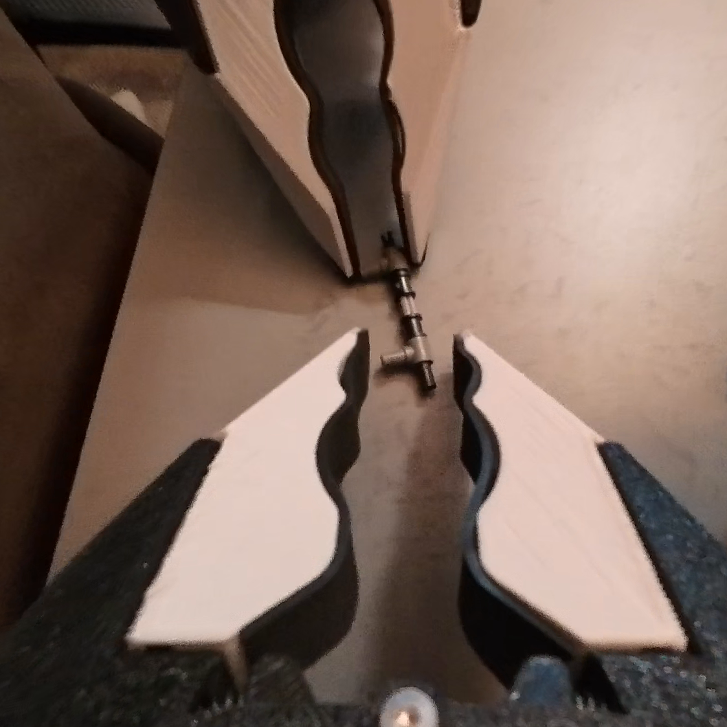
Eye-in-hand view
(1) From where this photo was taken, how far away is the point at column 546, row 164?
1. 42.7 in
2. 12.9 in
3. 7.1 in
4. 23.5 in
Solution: 3
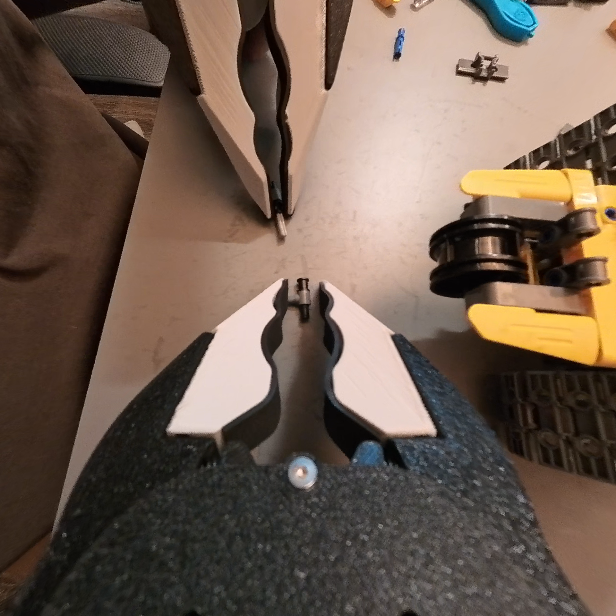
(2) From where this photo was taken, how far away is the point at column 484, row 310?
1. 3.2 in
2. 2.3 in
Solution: 1
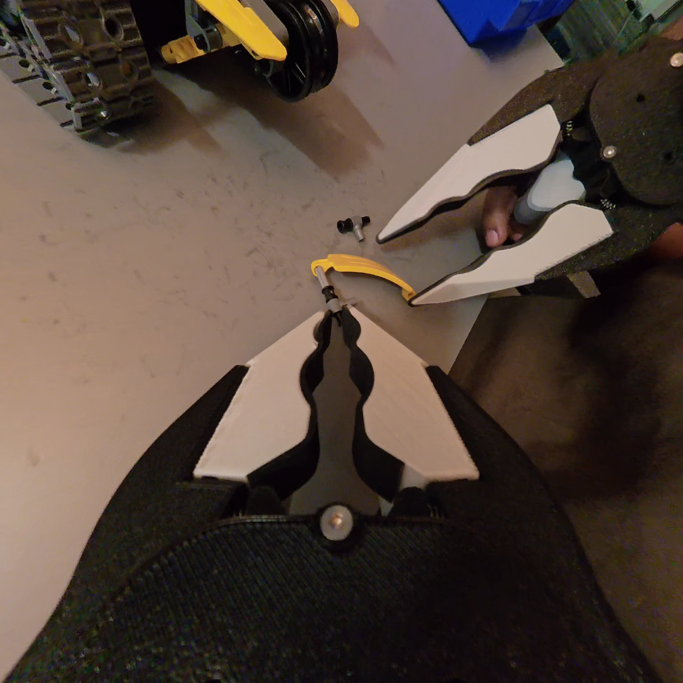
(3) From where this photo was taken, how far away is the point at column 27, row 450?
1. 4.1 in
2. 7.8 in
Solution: 1
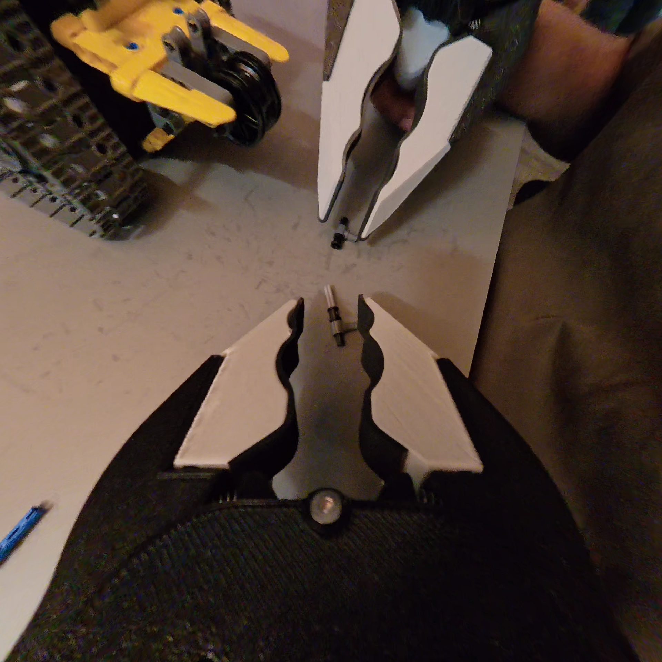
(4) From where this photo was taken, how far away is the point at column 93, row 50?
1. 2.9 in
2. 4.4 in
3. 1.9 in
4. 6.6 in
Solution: 2
